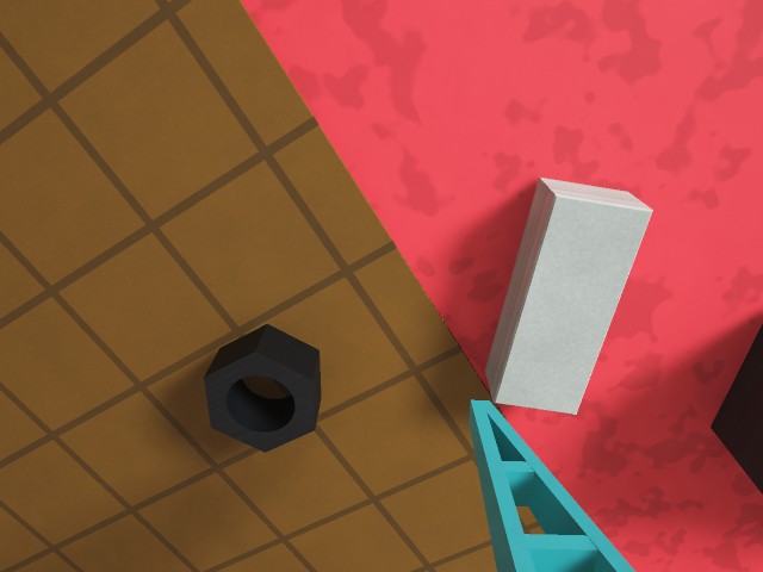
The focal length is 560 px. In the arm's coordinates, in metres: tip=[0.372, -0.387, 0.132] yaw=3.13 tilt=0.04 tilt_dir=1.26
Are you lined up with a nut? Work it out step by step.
Nut: pixel (256, 410)
Where the gripper would land: (257, 321)
Gap right in the picture ≈ 0.000 m
Gap up in the picture ≈ -0.023 m
Picture right, in the arm's axes = (cos(yaw), sin(yaw)) = (cos(3.13), sin(3.13)) = (-1.000, 0.012)
Picture up, in the arm's axes = (-sin(yaw), cos(yaw)) = (-0.012, -1.000)
Move = gap right × picture right + gap up × picture up = 0.000 × (-1.000, 0.012) + (-0.023) × (-0.012, -1.000) = (0.000, 0.023) m
New position = tip + move = (0.372, -0.387) + (0.000, 0.023) = (0.372, -0.364) m
Length of the move = √(0.000² + 0.023²) = 0.023 m
Lined up (within 0.02 m)? 0.023 ≥ 0.02, so no
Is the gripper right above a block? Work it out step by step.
Block: pixel (563, 293)
Where the gripper would land: (257, 321)
Gap right in the picture ≈ 0.071 m
Gap up in the picture ≈ 0.016 m
Picture right, in the arm's axes = (cos(yaw), sin(yaw)) = (cos(3.13), sin(3.13)) = (-1.000, 0.012)
Picture up, in the arm's axes = (-sin(yaw), cos(yaw)) = (-0.012, -1.000)
Move = gap right × picture right + gap up × picture up = 0.071 × (-1.000, 0.012) + 0.016 × (-0.012, -1.000) = (-0.071, -0.015) m
New position = tip + move = (0.372, -0.387) + (-0.071, -0.015) = (0.301, -0.402) m
Length of the move = √((-0.071)² + (-0.015)²) = 0.073 m
Lined up (within 0.02 m)? 0.073 ≥ 0.02, so no
